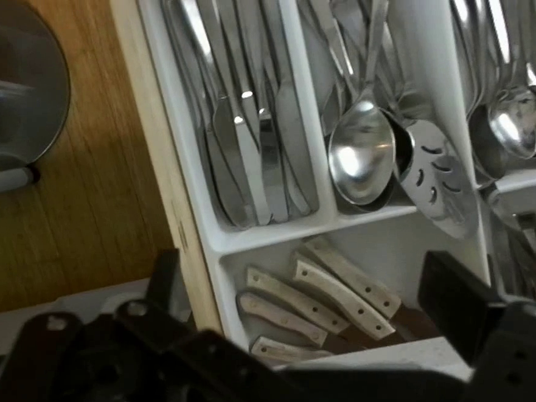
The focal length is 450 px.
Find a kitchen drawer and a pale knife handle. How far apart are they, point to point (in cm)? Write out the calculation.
Kitchen drawer: pixel (386, 238), depth: about 42.6 cm
Pale knife handle: pixel (261, 281), depth: about 44.3 cm
Offset across the image: about 12.4 cm
Depth offset = 44.3 - 42.6 = 1.7 cm
Straight-line distance = sqrt(offset across the image^2 + depth offset^2) = sqrt(12.4^2 + 1.7^2) = 12.5 cm
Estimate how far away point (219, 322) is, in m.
0.418
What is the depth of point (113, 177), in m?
1.226
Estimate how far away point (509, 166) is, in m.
0.389
